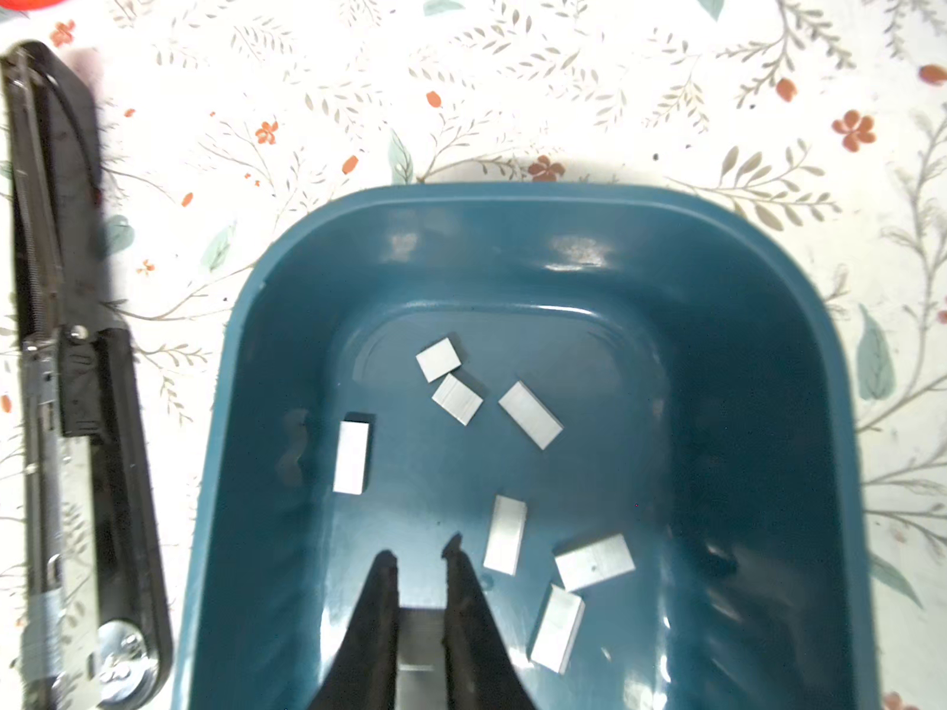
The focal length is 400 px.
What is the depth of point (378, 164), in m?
0.192
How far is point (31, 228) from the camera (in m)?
0.177
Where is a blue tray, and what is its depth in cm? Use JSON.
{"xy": [619, 297], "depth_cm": 15.8}
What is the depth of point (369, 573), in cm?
16.2
